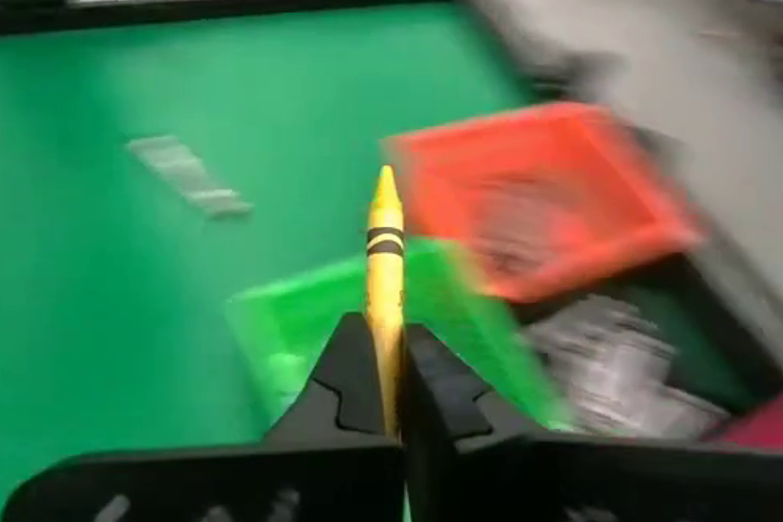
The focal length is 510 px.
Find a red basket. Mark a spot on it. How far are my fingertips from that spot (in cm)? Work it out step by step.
Where the fingertips would meet: at (390, 347), depth ≈ 10.9 cm
Red basket: at (534, 172), depth ≈ 38.5 cm
Ahead = object depth - fingertip depth = 38.5 - 10.9 = 27.6 cm
Right of the fingertips ≈ 13.6 cm
Down from the fingertips ≈ -8.5 cm
Straight-line distance = √(ahead² + right² + down²) = √(27.6² + 13.6² + (-8.5)²) = 31.9 cm
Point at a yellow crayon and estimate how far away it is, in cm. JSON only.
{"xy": [384, 297], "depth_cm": 10.4}
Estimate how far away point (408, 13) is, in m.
0.467
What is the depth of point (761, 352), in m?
0.300
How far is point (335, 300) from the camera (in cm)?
27.5
